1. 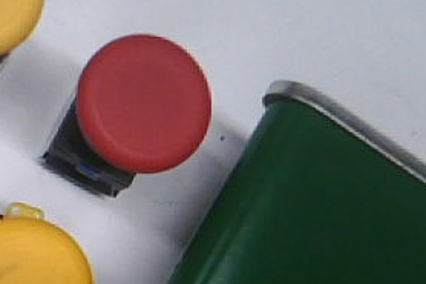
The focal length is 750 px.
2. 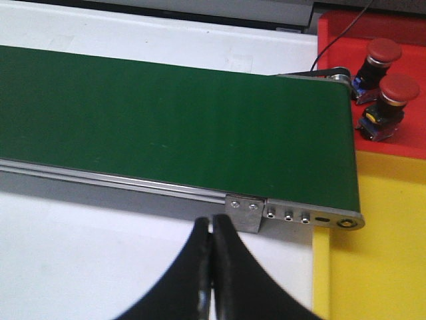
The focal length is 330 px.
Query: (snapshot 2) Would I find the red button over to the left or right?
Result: right
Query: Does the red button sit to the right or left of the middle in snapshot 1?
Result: left
